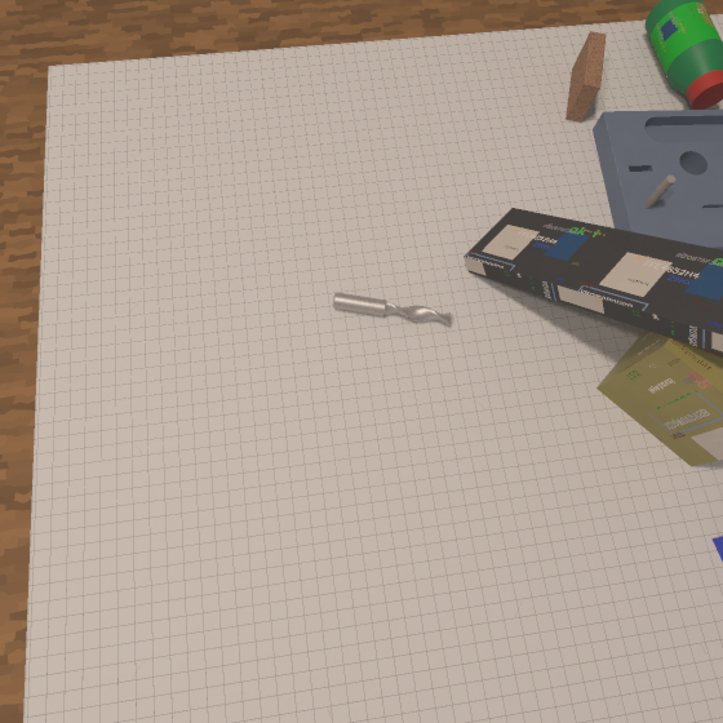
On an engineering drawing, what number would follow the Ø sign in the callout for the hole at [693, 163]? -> 2 cm
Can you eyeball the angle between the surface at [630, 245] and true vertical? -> 55 deg
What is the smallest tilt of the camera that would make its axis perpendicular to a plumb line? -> 72 deg
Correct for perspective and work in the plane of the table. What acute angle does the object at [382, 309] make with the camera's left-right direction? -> 9 deg
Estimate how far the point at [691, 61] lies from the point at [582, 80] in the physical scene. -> 10 cm
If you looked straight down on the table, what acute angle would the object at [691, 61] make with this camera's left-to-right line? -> 79 deg
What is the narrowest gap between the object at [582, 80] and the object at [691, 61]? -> 6 cm
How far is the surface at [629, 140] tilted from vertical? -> 90 deg
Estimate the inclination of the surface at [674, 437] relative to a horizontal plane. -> 90 deg
